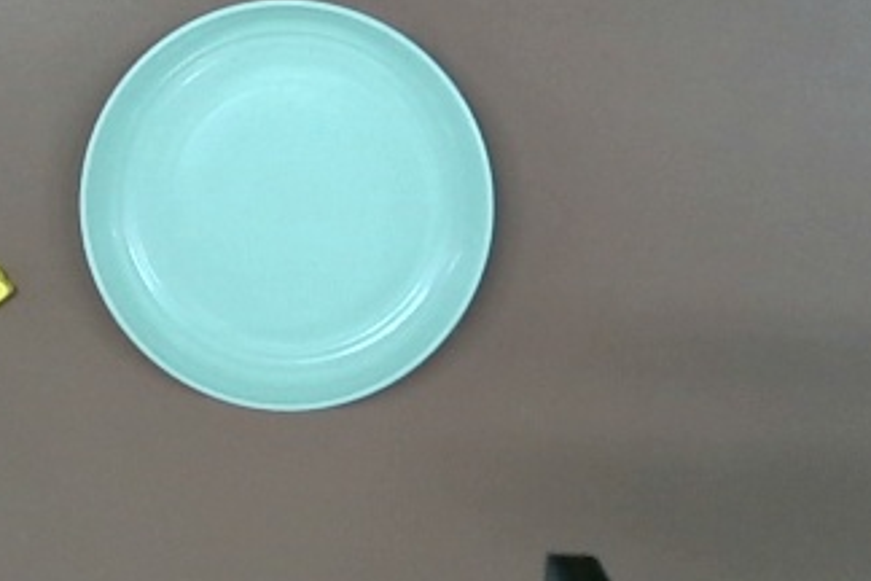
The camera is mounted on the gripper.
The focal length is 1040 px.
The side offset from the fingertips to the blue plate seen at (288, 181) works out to 0.1 centimetres to the right.
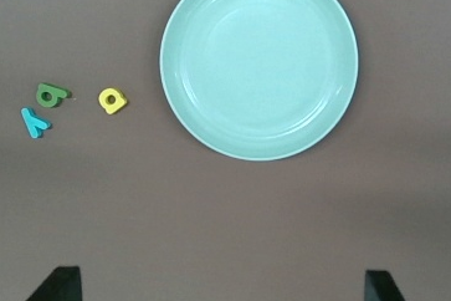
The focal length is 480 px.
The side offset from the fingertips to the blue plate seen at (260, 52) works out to 1.5 centimetres to the right.
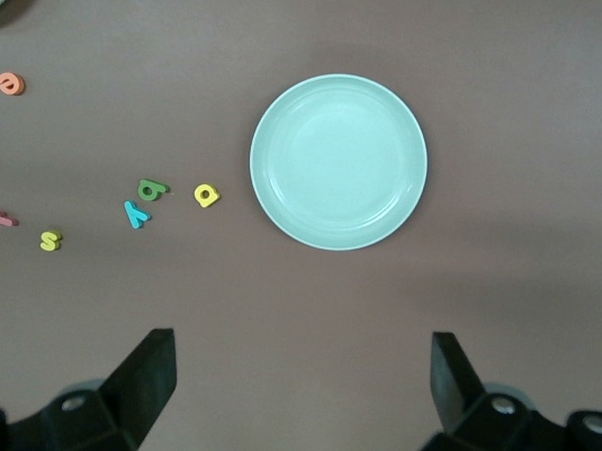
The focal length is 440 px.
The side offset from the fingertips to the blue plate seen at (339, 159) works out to 1.8 centimetres to the right.
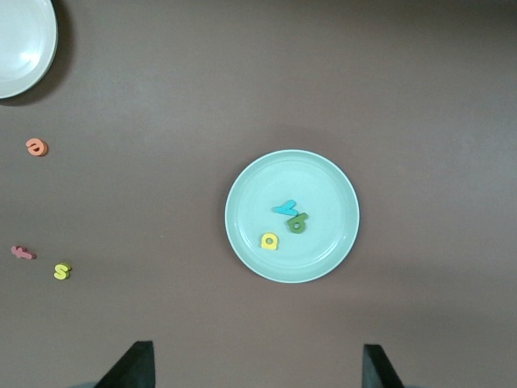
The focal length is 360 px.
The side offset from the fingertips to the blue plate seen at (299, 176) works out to 3.6 centimetres to the right.
